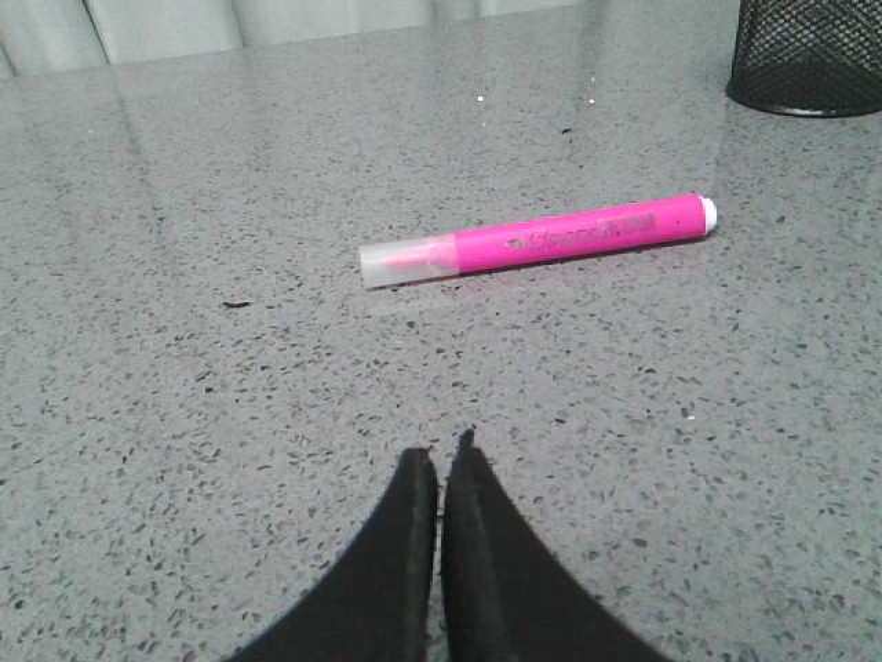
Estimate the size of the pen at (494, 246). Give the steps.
Physical size ≈ 13.0 cm
Edges: (361, 268), (715, 212)
Size in the image = √((715 − 361)² + (268 − 212)²) = 358 px
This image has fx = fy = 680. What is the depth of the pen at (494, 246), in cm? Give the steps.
Distance from the camera = focal length × physical size / size in the image = 680 × 13.0 / 358 = 24.7 cm
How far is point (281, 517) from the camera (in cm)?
16.9
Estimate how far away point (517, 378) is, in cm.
20.2
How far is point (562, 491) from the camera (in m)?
0.167
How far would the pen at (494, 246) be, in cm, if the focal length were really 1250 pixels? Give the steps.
Distance from the camera = focal length × physical size / size in the image = 1250 × 13.0 / 358 = 45.4 cm
